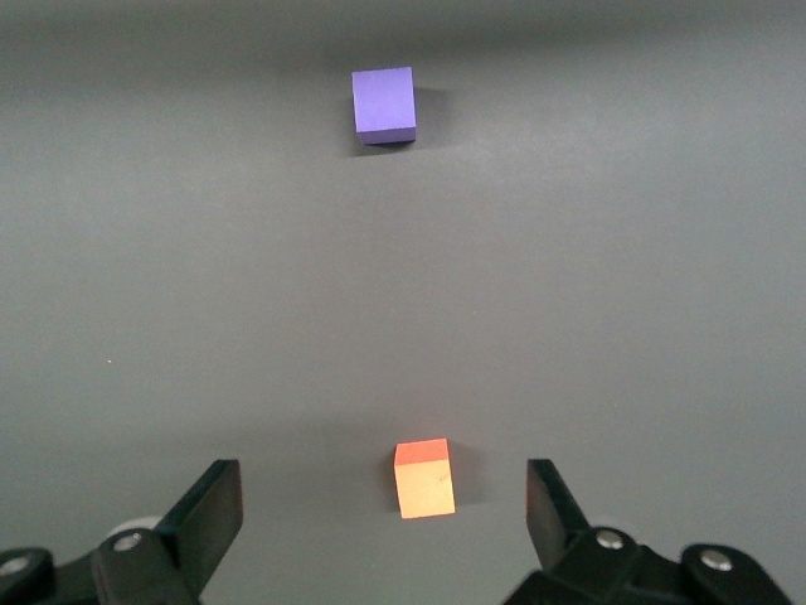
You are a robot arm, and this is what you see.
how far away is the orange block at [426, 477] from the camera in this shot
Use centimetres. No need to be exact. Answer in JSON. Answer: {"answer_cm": 54}
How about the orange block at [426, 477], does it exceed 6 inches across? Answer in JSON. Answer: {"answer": false}
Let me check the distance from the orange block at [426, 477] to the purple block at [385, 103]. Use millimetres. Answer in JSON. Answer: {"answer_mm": 400}
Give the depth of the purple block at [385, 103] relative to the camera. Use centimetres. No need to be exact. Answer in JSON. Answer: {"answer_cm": 50}
